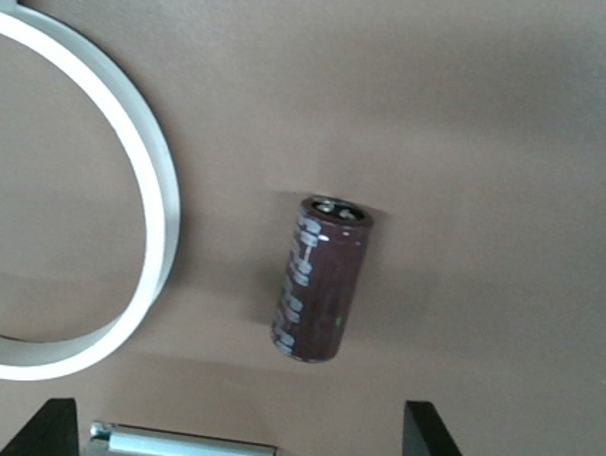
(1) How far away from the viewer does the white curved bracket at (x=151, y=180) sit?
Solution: Around 8.1 inches.
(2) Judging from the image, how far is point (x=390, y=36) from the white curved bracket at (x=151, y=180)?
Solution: Around 4.1 inches.
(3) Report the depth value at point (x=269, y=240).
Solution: Around 9.4 inches.
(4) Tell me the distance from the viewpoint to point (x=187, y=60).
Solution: Around 8.4 inches.
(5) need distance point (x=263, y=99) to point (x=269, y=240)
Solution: Around 2.4 inches.
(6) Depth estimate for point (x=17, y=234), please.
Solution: Around 9.7 inches.
